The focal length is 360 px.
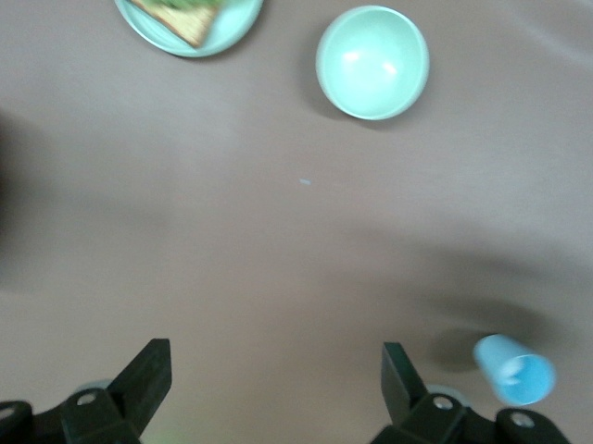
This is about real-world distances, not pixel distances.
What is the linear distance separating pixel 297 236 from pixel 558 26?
0.461 meters

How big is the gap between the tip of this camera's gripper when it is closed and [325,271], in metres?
0.392

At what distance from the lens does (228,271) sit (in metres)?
0.555

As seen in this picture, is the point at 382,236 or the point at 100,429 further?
the point at 382,236

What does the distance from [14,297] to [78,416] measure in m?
0.614

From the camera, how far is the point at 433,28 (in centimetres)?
48.8

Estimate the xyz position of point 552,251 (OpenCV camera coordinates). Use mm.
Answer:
(386, 38, 542)

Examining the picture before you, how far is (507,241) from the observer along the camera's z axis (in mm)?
541

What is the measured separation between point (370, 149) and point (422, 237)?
15.4 centimetres

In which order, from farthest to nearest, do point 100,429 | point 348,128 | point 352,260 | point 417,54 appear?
point 352,260
point 348,128
point 417,54
point 100,429

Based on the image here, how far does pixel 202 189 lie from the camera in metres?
0.534

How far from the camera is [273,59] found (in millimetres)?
500

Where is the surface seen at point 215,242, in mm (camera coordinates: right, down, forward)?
(-128, 26, 547)

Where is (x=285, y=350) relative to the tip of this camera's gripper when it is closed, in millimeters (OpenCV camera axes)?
(-11, 138, 412)

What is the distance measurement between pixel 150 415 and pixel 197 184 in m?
0.431

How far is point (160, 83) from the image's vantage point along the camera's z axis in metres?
0.508

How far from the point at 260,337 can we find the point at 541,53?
1.906 ft

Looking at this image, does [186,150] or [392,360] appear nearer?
[392,360]

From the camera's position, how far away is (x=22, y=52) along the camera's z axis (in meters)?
0.503

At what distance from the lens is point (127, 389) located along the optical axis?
11.6cm

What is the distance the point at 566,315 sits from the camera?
0.561 m

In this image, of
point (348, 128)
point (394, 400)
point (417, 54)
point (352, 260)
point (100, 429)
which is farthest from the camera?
point (352, 260)

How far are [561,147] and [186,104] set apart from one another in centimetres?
54.5

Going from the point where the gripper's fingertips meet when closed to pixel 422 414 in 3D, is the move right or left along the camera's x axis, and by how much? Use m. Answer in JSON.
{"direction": "right", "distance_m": 0.046}

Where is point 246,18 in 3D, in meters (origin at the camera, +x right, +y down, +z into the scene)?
(-0.069, -0.276, 0.472)

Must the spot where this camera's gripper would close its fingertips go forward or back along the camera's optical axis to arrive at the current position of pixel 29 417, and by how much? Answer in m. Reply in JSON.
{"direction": "back", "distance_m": 0.061}
